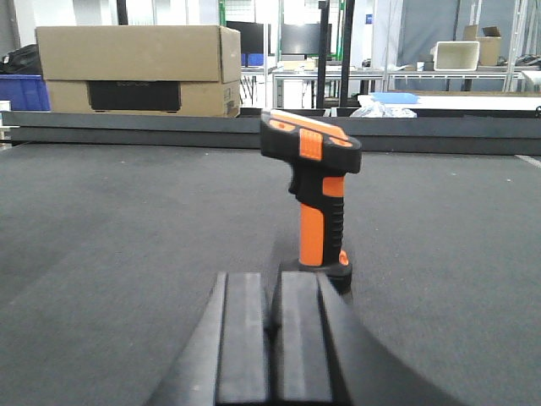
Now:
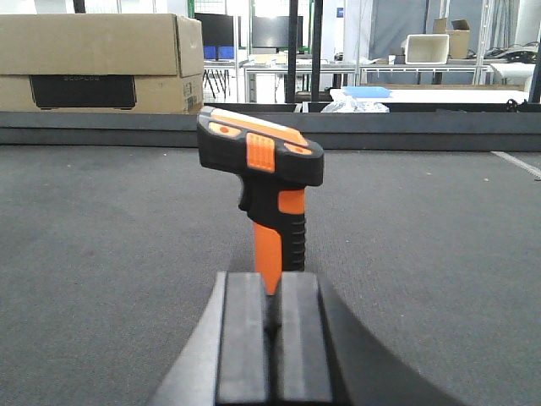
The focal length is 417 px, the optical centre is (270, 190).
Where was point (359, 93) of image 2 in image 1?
[387, 99]
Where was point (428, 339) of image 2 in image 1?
[448, 306]
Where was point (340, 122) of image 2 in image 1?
[369, 125]
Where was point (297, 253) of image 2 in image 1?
[336, 230]
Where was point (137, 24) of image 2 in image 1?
[184, 35]
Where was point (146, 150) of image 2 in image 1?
[189, 150]
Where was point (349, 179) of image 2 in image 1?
[378, 178]
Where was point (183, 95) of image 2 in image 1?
[223, 99]
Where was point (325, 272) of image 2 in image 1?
[357, 253]
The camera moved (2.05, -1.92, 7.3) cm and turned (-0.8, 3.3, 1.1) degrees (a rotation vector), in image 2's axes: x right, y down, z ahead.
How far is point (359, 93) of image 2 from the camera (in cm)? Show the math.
Same point in image 1: (387, 99)
Lens distortion: small
Corrected for the turn = (387, 99) rotated by (0.8, -3.3, -1.1) degrees = (360, 92)
Shift in x = 360 - 359 = 1 px, too small to triangulate
Estimated depth ≈ 232.3 cm
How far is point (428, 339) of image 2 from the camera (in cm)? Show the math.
Same point in image 1: (448, 306)
Lens distortion: small
Corrected for the turn = (448, 306) rotated by (0.8, -3.3, -1.1) degrees = (422, 294)
Shift in y = 294 - 339 = -45 px
Pixels from centre = 294 - 190 = 104 px
Depth = (focal length · move down - pixels from centre · move ahead) / shift = (417 · (-1.92) - 104 · 7.3) / (-45) = (-800.64 - 759.2) / (-45) = -1559.84 / (-45) = 34.7 cm
